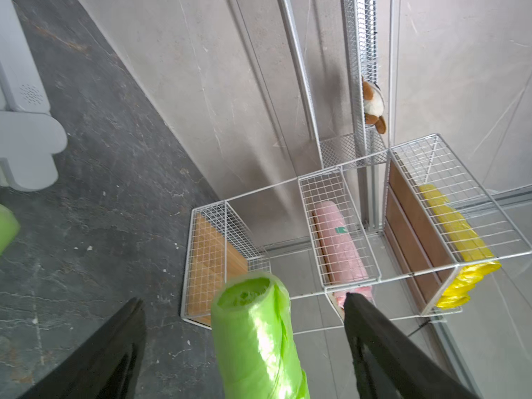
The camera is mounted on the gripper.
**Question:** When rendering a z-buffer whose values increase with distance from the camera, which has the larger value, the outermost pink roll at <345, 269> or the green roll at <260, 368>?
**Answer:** the outermost pink roll

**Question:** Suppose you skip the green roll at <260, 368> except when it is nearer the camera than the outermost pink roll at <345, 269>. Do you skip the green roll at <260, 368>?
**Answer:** no

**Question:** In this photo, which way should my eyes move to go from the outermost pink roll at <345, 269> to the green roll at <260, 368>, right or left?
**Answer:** left

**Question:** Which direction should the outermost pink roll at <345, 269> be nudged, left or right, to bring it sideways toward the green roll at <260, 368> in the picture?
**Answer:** left

